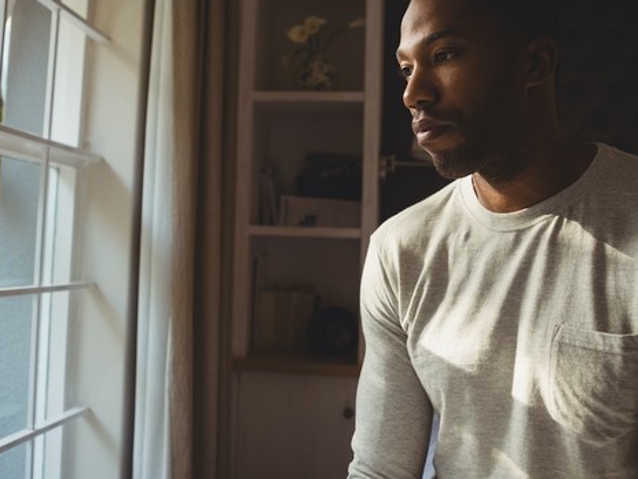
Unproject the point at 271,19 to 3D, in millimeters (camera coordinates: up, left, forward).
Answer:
(915, 197, 2654)

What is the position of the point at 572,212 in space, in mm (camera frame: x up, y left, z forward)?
(44, -412, 1036)

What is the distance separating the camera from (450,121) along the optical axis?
1.04m

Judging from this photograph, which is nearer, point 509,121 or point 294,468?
point 509,121

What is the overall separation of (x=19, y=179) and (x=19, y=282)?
254mm

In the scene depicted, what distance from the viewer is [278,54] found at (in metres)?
2.69

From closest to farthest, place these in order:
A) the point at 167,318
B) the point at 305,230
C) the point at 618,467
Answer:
the point at 618,467 < the point at 167,318 < the point at 305,230

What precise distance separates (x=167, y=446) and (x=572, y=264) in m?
1.15

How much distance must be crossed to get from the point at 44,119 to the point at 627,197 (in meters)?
1.41

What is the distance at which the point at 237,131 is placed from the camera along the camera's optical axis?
219 cm

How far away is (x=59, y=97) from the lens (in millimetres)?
1796

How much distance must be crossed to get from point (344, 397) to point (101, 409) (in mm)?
846

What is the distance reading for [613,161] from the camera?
105 cm

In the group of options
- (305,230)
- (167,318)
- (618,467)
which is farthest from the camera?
(305,230)

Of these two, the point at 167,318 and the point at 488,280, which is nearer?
the point at 488,280

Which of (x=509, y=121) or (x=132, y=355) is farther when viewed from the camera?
(x=132, y=355)

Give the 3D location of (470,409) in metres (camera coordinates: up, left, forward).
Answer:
(-0.29, -0.26, 1.08)

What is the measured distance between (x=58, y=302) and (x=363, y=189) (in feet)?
3.54

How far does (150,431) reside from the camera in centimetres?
169

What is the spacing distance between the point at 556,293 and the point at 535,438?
0.23m

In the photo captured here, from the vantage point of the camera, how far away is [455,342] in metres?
1.09

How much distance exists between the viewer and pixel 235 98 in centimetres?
205

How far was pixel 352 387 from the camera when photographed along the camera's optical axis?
2263 mm
